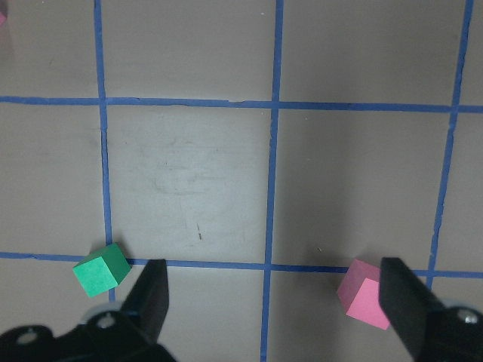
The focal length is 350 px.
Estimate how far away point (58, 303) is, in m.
0.56
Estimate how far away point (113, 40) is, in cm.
47.4
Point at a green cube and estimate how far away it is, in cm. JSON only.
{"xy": [103, 269], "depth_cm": 48.9}
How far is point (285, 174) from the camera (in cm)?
50.1
